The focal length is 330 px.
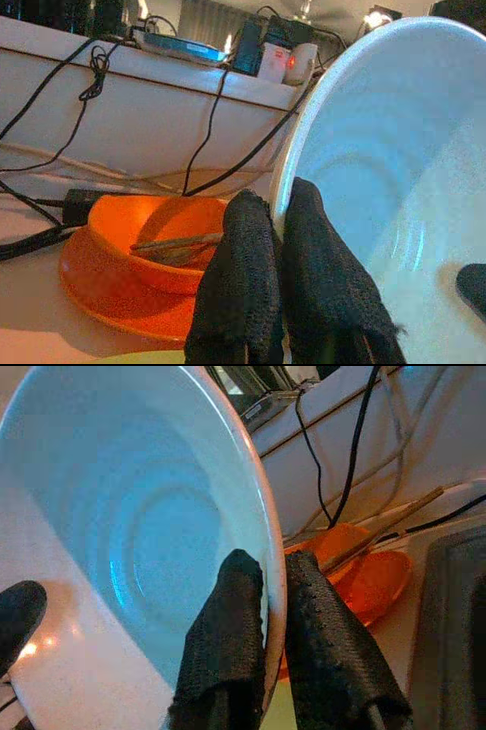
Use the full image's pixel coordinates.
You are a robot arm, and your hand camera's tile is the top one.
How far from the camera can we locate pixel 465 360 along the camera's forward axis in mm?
142

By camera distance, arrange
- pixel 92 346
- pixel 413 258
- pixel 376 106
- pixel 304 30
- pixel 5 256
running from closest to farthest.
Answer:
pixel 376 106
pixel 413 258
pixel 92 346
pixel 5 256
pixel 304 30

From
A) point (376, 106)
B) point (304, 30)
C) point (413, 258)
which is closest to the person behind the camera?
point (376, 106)

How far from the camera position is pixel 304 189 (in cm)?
8.7

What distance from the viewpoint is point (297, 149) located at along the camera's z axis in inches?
3.29

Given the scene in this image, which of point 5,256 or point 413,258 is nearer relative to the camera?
point 413,258

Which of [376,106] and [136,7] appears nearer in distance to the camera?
[376,106]

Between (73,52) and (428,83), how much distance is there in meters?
0.413

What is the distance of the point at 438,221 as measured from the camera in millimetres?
163

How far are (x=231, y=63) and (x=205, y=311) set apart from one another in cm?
50.0

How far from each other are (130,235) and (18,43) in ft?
0.890

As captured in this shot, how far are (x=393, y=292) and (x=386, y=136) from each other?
7.6 cm

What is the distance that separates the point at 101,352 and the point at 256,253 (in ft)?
0.756

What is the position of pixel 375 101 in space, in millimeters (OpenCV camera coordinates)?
(55, -33, 133)

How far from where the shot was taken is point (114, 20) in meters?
0.448

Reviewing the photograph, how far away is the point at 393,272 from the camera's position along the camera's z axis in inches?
6.28

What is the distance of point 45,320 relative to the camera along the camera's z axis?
256 millimetres

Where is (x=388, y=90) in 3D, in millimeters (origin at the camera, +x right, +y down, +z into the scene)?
(59, -37, 130)

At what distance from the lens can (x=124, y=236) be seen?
34.7cm

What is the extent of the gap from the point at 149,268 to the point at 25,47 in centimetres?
32.7

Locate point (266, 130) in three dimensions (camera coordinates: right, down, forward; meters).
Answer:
(0.036, -0.077, 0.493)

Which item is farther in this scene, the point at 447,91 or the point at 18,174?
the point at 18,174

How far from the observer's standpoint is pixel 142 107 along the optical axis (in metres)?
0.451
